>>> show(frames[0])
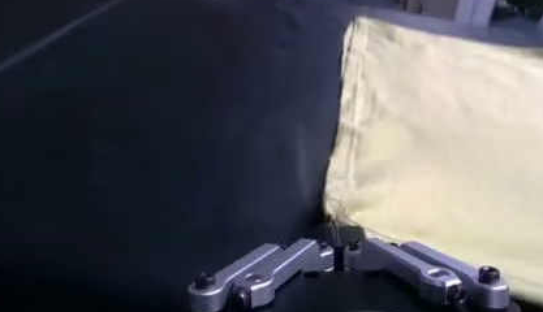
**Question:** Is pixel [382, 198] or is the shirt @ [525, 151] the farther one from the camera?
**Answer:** The shirt @ [525, 151]

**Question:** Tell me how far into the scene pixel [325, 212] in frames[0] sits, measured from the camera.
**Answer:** Approx. 11.9 in

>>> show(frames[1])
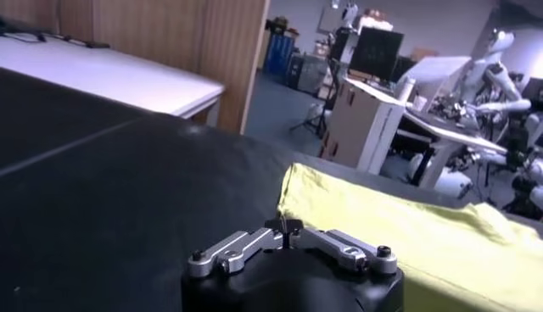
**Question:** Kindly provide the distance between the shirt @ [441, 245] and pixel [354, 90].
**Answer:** Approx. 46.2 in

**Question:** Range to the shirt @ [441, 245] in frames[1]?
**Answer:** Approx. 16.6 in

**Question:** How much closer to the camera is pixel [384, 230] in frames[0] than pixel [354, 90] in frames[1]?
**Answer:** 46.4 in

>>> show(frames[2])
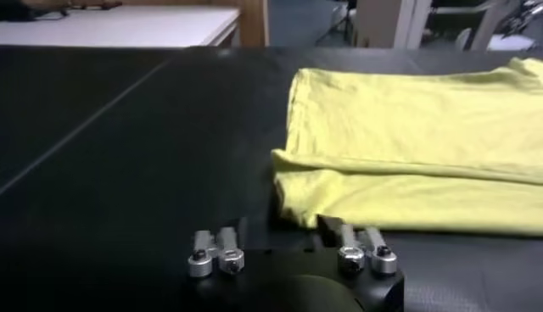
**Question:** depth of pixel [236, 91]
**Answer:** Approx. 18.8 in

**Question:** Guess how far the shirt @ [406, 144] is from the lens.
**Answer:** Approx. 13.1 in

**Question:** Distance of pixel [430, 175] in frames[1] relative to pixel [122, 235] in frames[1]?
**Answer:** Approx. 62.2 in

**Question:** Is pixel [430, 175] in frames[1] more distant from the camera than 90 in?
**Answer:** No

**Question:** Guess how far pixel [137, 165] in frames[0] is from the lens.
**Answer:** Approx. 13.1 in

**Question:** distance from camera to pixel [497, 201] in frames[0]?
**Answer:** Approx. 12.9 in

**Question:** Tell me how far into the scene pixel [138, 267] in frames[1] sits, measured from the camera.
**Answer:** Approx. 10.1 in

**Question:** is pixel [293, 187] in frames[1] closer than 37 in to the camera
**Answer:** Yes

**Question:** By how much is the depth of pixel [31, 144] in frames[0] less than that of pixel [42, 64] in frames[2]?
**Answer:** 10.5 in

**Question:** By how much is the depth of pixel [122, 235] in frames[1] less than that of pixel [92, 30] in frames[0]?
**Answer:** 9.3 in

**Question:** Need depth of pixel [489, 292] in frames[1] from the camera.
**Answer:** Approx. 13.7 in

